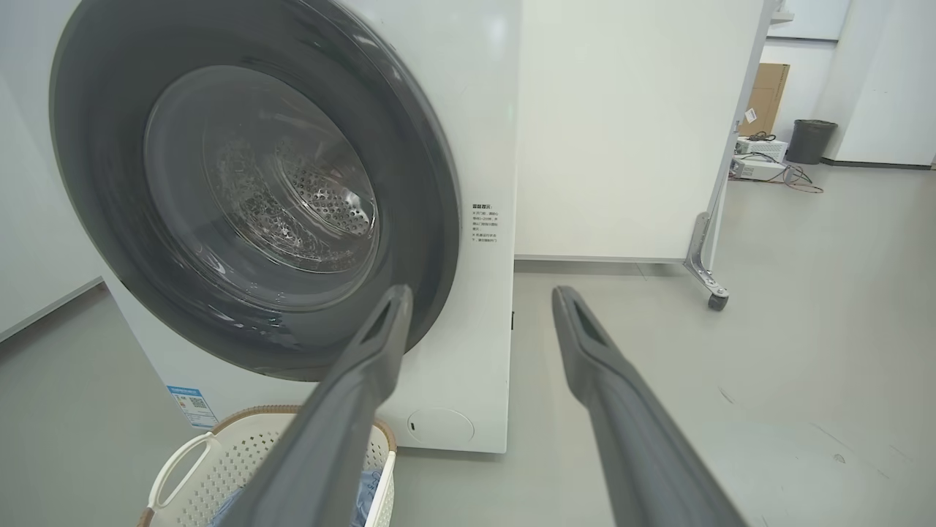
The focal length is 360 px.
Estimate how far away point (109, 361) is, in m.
0.864
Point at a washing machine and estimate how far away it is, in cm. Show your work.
Position in the image: (274, 136)
Edge pixels: (83, 226), (512, 226)
Size in pixels = 512 − 83 = 429 px
True size ≈ 51.4 cm
Distance from the camera = focal length × true size / size in pixels = 360 × 51.4 / 429 = 43.1 cm
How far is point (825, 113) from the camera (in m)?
2.375
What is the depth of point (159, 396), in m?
0.770
